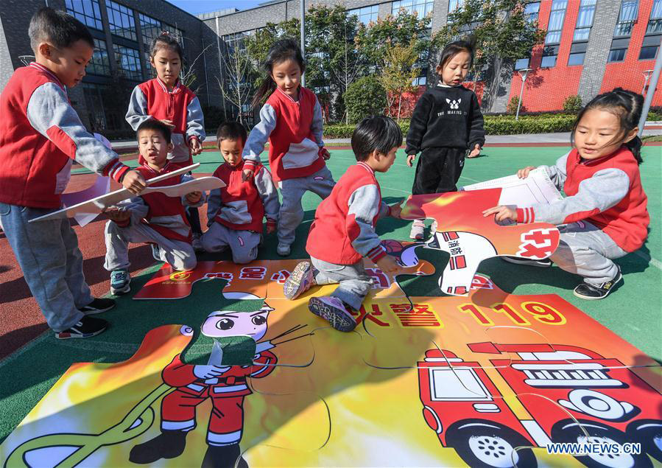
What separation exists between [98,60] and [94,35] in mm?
1620

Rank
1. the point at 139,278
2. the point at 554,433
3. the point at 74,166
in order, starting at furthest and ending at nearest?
the point at 74,166 → the point at 139,278 → the point at 554,433

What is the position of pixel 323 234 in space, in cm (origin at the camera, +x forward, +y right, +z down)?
(225, -5, 0)

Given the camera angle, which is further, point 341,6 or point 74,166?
point 341,6

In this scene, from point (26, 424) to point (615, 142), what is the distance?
11.6ft

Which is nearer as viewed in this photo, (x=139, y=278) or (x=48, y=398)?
(x=48, y=398)

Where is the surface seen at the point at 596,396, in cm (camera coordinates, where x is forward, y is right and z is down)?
(152, 122, 74)

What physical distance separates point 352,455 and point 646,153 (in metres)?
12.1

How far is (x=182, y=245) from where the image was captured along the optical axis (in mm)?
2834

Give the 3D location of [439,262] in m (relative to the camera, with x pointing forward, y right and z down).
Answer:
(3.09, 1.01, 0.26)

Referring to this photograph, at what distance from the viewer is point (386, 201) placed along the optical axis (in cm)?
518

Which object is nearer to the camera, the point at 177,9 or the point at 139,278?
the point at 139,278

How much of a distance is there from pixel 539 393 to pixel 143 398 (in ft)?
6.00

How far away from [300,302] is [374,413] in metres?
1.04

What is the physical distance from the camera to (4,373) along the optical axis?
1.75 meters

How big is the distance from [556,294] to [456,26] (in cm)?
2717

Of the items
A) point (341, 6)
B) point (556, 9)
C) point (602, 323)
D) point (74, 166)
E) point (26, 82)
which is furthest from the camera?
point (341, 6)

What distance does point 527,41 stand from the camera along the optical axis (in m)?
22.6

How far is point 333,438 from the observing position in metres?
1.34

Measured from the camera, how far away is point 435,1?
80.6ft

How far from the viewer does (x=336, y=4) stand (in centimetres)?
2694

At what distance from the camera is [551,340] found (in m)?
1.92

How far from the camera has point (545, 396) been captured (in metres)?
1.52
